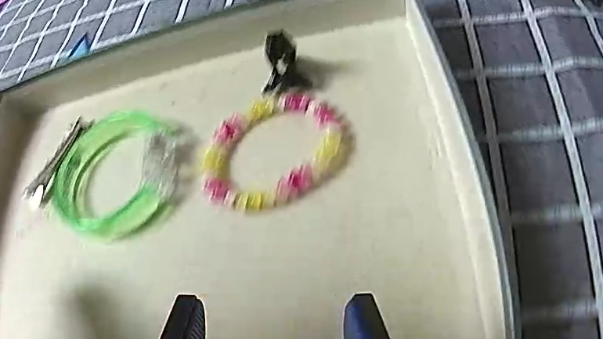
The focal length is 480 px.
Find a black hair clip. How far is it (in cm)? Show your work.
Pixel: (282, 52)
Opposite edges: (282, 31), (288, 89)
Apparent span = √((288 - 282)² + (89 - 31)²) = 58 px
Real span ≈ 3.1 cm
Depth = focal length × real span / apparent span = 480 × 3.1 / 58 = 25.7 cm
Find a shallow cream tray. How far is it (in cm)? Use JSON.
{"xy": [403, 225], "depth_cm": 20.3}
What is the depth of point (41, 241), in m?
0.260
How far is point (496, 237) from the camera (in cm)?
15.6
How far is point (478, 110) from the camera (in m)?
0.221
